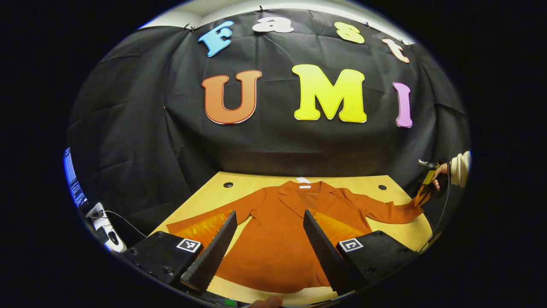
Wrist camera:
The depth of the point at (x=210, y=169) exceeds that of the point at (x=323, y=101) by 11.6 inches.
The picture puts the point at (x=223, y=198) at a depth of 22.2 inches.
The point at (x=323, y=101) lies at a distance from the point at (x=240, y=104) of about 14.7 inches.
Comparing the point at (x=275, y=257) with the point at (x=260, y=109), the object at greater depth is the point at (x=260, y=109).
